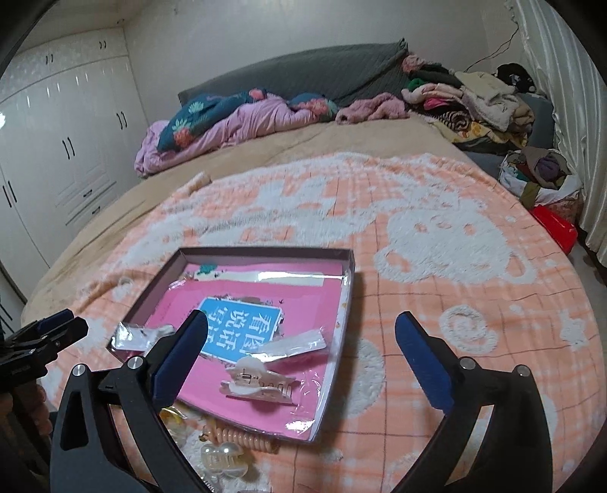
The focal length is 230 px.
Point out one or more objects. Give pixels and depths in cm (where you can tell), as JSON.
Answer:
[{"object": "flat clear packet", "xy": [292, 345]}, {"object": "orange-and-white plush blanket", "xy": [436, 235], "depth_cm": 32.5}, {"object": "peach coil hair tie", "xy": [242, 438]}]

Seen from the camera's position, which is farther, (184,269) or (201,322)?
(184,269)

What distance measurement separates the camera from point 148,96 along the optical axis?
191.3 cm

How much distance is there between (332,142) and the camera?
876 mm

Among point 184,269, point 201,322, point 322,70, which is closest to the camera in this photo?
point 201,322

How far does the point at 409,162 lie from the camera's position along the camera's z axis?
1.842ft

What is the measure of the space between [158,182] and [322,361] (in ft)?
4.414

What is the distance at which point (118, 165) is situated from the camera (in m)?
1.857

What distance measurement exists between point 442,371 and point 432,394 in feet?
0.036

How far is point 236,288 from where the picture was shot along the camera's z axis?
32.2cm

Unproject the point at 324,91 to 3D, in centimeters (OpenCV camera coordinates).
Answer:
(18.6, -126.9, 155.9)

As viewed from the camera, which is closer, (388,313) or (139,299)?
(388,313)

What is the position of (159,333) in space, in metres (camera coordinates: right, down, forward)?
(-0.180, 0.107, 0.243)

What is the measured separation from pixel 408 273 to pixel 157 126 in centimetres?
194.8

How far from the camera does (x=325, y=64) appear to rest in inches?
56.85

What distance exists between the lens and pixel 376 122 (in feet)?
3.512

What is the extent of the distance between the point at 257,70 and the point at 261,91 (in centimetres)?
35.0

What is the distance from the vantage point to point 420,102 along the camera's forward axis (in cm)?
116.9
